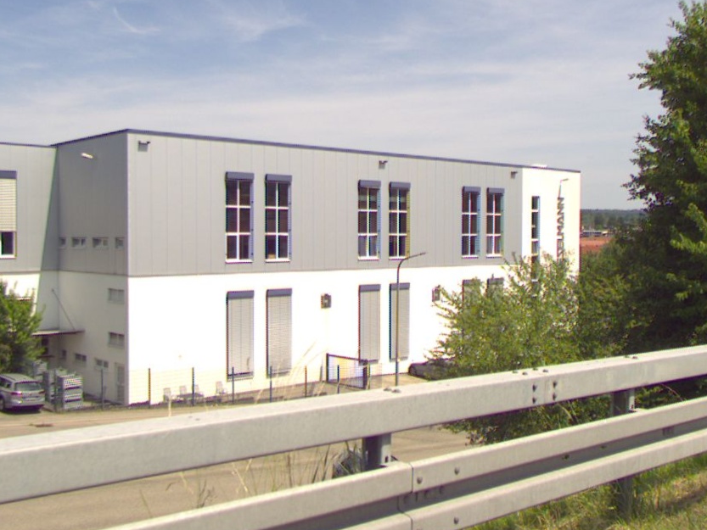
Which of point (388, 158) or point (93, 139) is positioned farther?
point (388, 158)

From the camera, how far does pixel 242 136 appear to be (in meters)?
51.5

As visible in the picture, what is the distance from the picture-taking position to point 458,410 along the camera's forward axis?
21068 mm

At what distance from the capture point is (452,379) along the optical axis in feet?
71.6

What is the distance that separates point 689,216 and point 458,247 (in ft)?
147

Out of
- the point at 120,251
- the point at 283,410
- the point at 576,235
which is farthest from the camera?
the point at 576,235

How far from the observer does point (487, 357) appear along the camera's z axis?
19430 mm

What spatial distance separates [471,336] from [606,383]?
152 inches

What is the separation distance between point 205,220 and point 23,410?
16.0 metres

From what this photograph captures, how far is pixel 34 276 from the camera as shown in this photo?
52.8 metres

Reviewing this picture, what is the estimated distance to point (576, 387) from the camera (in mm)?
19228

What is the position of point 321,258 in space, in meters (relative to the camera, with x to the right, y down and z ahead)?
(-2.19, -0.45, 55.97)

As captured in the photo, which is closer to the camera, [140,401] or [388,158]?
[140,401]

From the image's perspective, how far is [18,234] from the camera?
5195cm

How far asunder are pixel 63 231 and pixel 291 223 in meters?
14.5

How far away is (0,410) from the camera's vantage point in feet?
122

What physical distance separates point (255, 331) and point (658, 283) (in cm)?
3438

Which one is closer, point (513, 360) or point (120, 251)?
point (513, 360)

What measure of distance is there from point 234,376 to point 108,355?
25.3 feet

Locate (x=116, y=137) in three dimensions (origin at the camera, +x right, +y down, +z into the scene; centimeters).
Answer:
(-1344, -695, 4706)

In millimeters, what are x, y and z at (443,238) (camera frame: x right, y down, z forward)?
(6731, -1904, 64086)

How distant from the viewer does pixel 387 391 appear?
53030mm

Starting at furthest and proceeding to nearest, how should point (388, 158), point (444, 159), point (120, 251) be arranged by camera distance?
point (444, 159) > point (388, 158) > point (120, 251)
